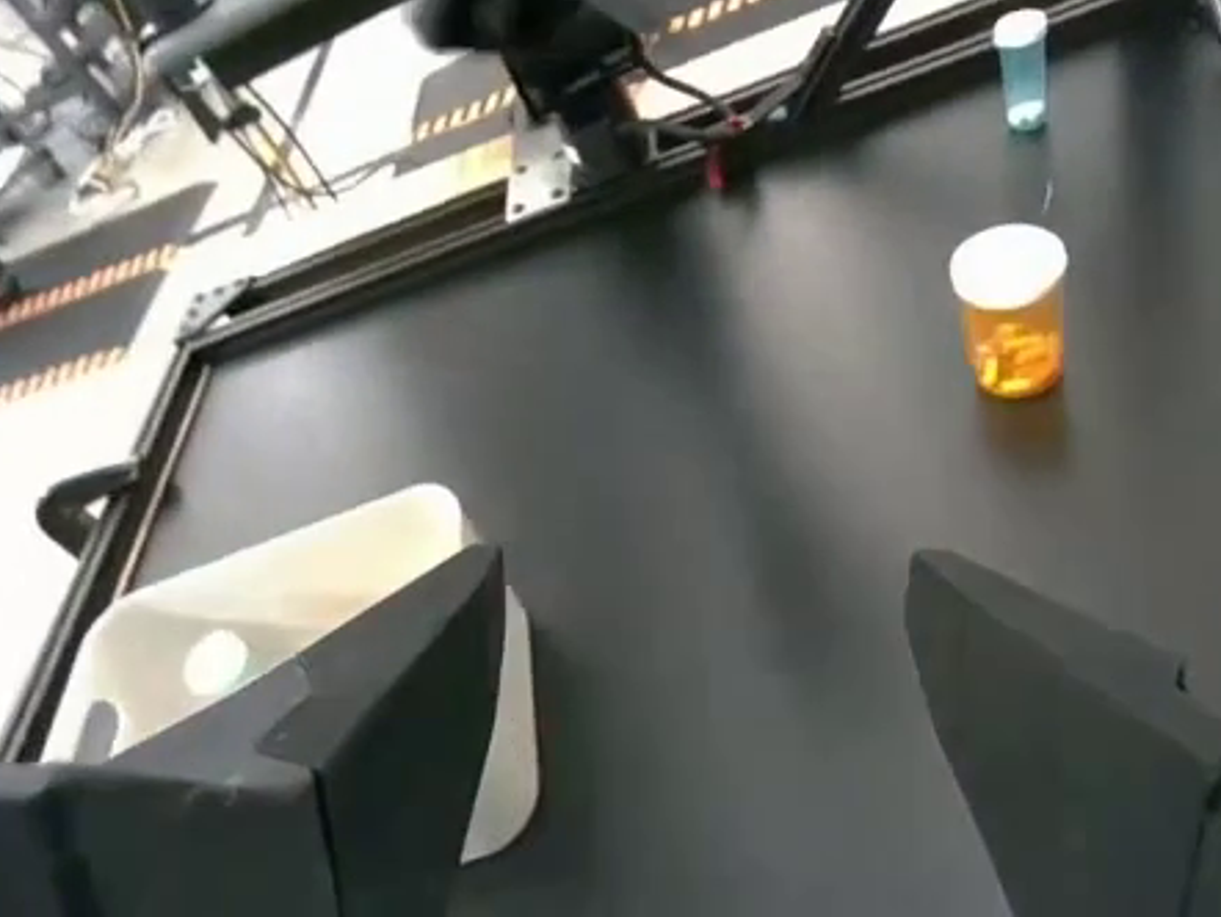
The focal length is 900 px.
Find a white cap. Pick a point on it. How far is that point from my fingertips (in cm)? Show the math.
Where the fingertips would meet: at (712, 584), depth ≈ 11.0 cm
White cap: at (1004, 269), depth ≈ 37.4 cm
Forward = object depth - fingertip depth = 37.4 - 11.0 = 26.4 cm
Right of the fingertips ≈ 14.7 cm
Down from the fingertips ≈ -8.6 cm
Distance = √(forward² + right² + down²) = √(26.4² + 14.7² + (-8.6)²) = 31.4 cm
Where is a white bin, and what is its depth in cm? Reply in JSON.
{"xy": [189, 639], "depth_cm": 43.1}
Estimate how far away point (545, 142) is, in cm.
69.0
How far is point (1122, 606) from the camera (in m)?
0.337
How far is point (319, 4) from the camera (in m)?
0.829
